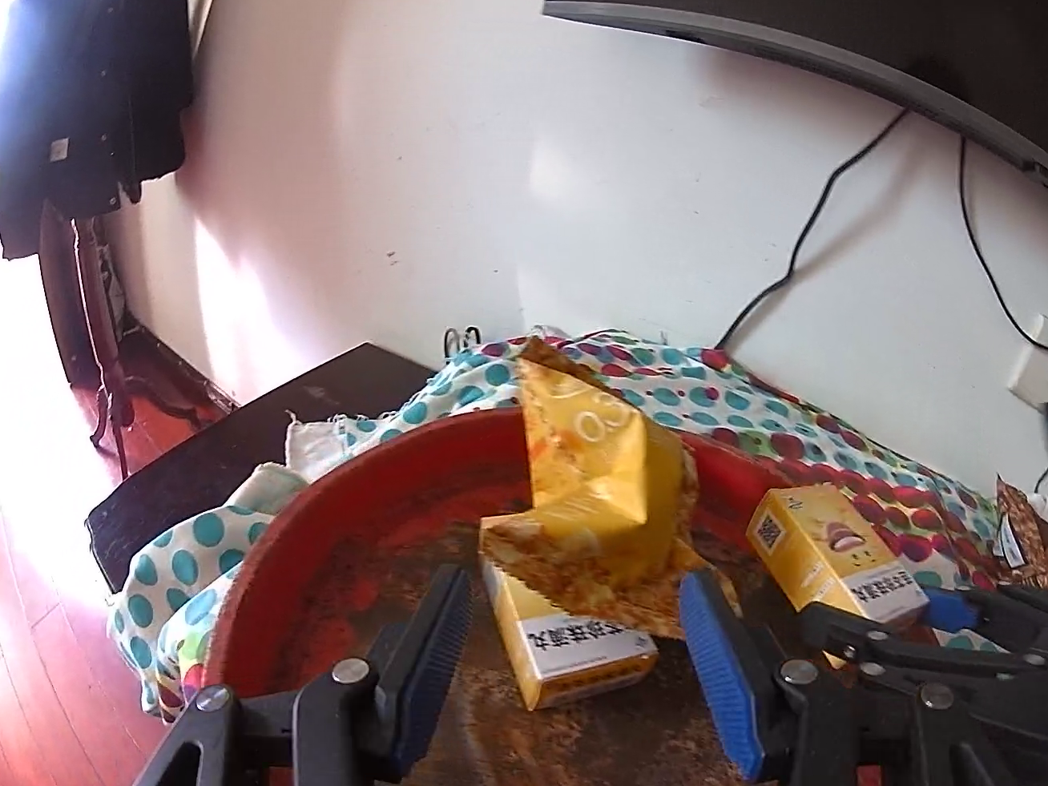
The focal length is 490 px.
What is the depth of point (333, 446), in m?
0.49
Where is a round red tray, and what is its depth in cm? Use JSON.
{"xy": [359, 483], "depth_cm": 22.2}
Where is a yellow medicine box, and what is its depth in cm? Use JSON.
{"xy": [575, 643], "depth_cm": 17.6}
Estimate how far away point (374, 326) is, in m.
0.68
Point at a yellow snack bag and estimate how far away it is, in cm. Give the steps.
Pixel: (599, 499)
Edges: (574, 614), (627, 402)
Apparent size = sqrt((627 - 574)^2 + (614 - 402)^2) = 219 px
Real size: about 8.1 cm
Depth = focal length * real size / apparent size = 490 * 8.1 / 219 = 18.1 cm
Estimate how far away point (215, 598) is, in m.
0.18
